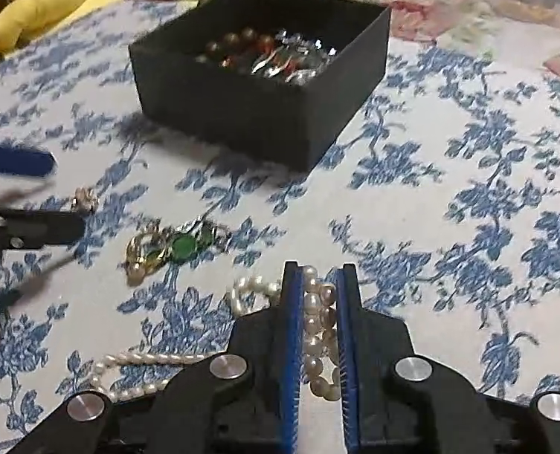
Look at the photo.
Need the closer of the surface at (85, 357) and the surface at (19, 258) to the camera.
surface at (85, 357)
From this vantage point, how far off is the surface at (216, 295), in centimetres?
20.3
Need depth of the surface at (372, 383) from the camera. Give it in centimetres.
8.1
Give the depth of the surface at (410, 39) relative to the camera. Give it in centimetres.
98.1
